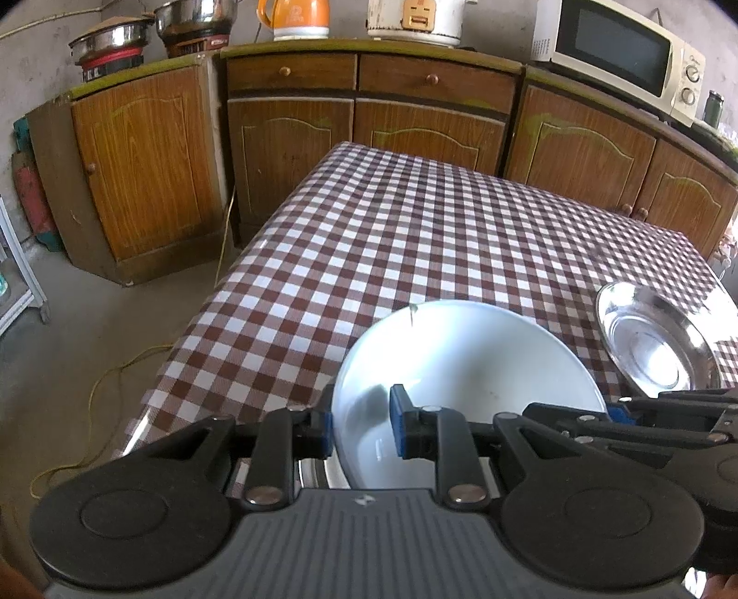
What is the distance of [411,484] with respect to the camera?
0.144 meters

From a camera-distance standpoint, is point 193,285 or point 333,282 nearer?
point 333,282

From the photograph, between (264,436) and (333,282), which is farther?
(333,282)

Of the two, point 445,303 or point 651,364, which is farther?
point 651,364

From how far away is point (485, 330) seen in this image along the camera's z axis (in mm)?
172

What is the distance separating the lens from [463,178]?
58.6cm

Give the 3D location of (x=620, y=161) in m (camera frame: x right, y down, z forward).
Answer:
(0.623, -0.372, 0.613)

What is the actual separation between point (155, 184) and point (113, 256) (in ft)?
0.907

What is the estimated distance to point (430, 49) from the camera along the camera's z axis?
59.1 cm

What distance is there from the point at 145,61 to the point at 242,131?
618 mm

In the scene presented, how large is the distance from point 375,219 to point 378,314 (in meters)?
0.175

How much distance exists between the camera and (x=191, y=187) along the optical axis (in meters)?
0.870

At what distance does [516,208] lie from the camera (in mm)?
513

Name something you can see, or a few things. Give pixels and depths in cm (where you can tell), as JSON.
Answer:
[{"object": "white bowl", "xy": [461, 368], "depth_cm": 17.8}, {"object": "microwave", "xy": [618, 50]}, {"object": "shiny steel plate", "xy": [654, 346], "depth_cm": 31.3}, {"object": "yellow cord", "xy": [120, 368]}, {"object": "checked table", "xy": [415, 240], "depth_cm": 41.5}]

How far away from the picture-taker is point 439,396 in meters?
0.176

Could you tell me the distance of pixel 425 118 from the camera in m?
0.714

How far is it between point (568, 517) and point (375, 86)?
0.856 m

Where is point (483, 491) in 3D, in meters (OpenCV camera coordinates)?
(0.024, 0.037, 0.061)
